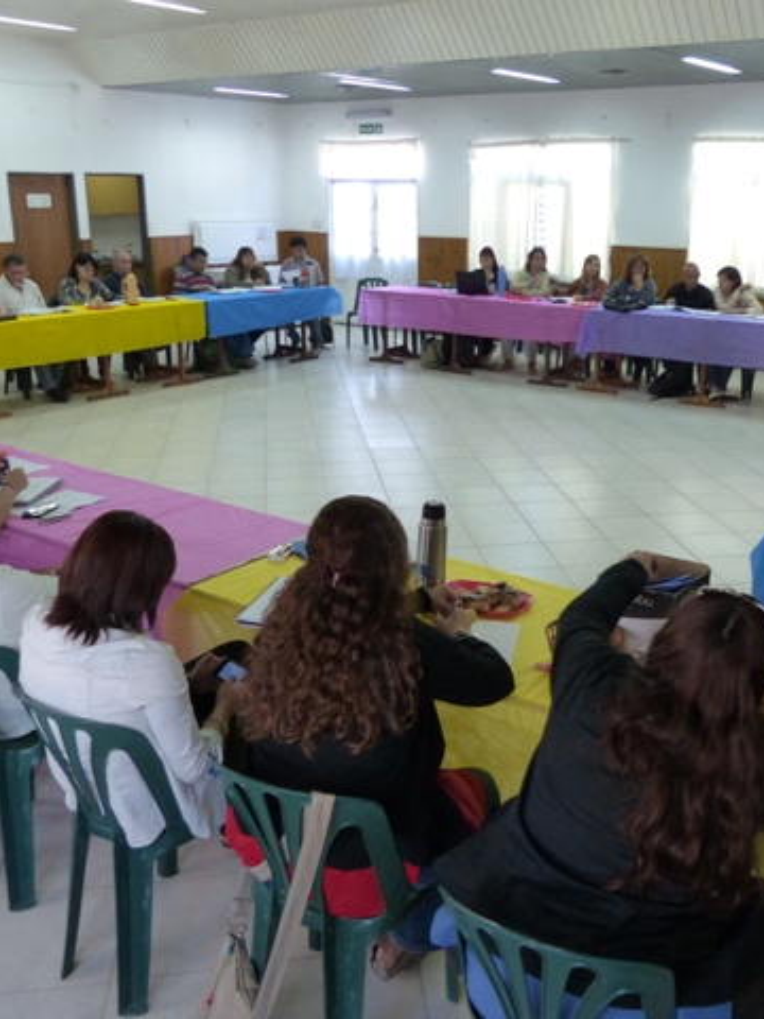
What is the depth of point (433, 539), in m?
2.432
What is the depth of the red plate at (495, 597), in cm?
242.1
